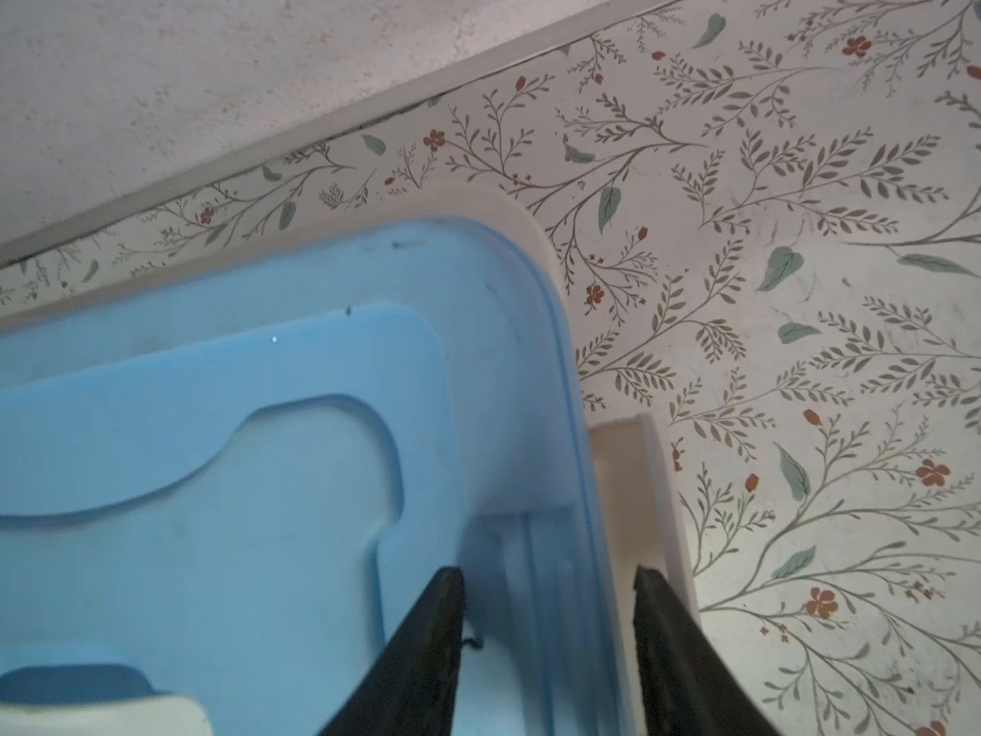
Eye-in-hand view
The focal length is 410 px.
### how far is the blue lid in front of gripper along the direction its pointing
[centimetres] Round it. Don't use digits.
three centimetres

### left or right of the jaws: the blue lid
left

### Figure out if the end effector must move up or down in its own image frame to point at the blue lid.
up

